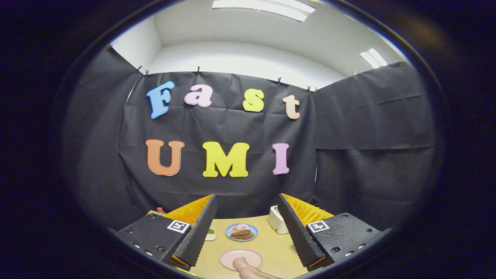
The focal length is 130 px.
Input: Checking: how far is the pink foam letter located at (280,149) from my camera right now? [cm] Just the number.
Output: 102.9
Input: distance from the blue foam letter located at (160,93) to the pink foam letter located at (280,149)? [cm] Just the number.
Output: 116.8
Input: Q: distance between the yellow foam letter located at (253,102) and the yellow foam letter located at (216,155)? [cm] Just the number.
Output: 57.0
